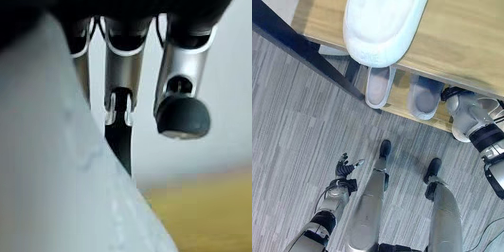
depth from camera for the spot at x=7, y=244
Options: 26 mm | 53 mm
53 mm
Tell me the distance from the camera to the spot at x=84, y=158.
Options: 45 mm | 78 mm
78 mm
I'd like to know the distance between the spot at x=174, y=49 and the spot at x=118, y=47.
Options: 24 mm | 50 mm
24 mm
What depth does the camera see the spot at x=63, y=143 at?
Options: 205 mm | 72 mm | 122 mm
72 mm
Range to the spot at x=13, y=140?
Options: 49 mm | 174 mm | 92 mm | 329 mm
49 mm
What's the distance to the spot at x=174, y=49 from the camera position?
Options: 367 mm | 178 mm | 256 mm | 124 mm
124 mm
Which is at a greater distance from the camera, the spot at x=105, y=231 or the spot at x=118, y=47?
Options: the spot at x=105, y=231 | the spot at x=118, y=47
the spot at x=118, y=47
